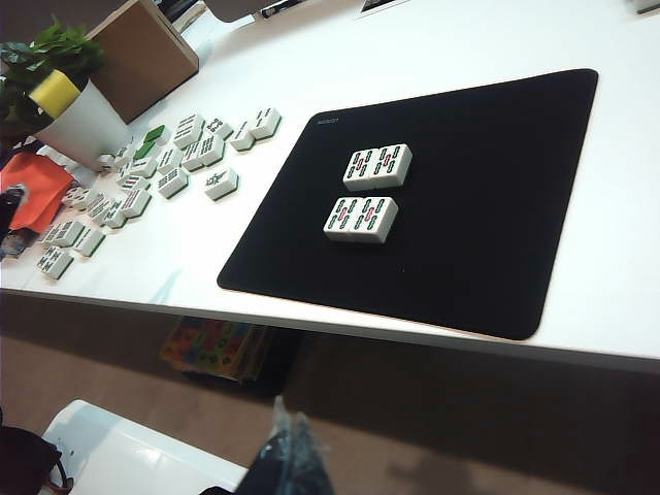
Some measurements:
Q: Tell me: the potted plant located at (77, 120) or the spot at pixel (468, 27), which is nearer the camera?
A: Of the potted plant located at (77, 120) and the spot at pixel (468, 27), the shallower in depth is the spot at pixel (468, 27).
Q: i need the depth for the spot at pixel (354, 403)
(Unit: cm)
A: The distance between the lens and the spot at pixel (354, 403) is 132.7 cm.
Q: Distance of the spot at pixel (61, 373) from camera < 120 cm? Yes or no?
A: no
